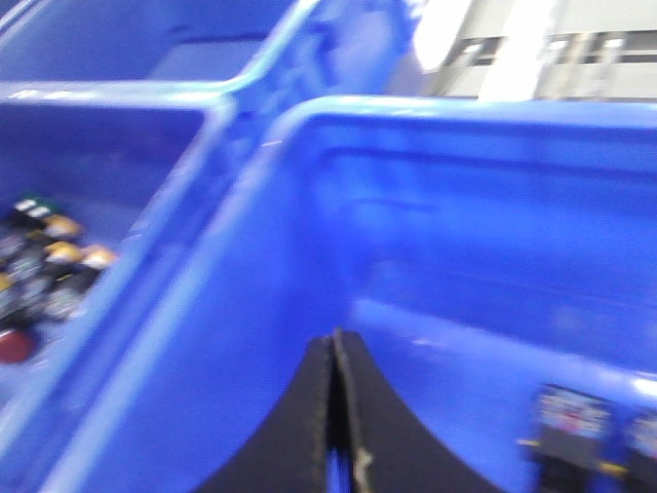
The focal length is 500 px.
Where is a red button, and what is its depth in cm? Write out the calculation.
Position in the image: (16, 344)
Endpoints: (17, 331), (17, 362)
Span in pixels = 362 - 331 = 31 px
Physical span ≈ 3.0 cm
Depth = focal length · physical span / span in pixels = 500 · 3.0 / 31 = 48.4 cm
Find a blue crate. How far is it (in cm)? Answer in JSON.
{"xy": [473, 235], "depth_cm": 34.0}
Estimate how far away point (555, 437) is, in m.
0.280
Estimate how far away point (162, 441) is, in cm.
25.1
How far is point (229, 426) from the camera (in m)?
0.292
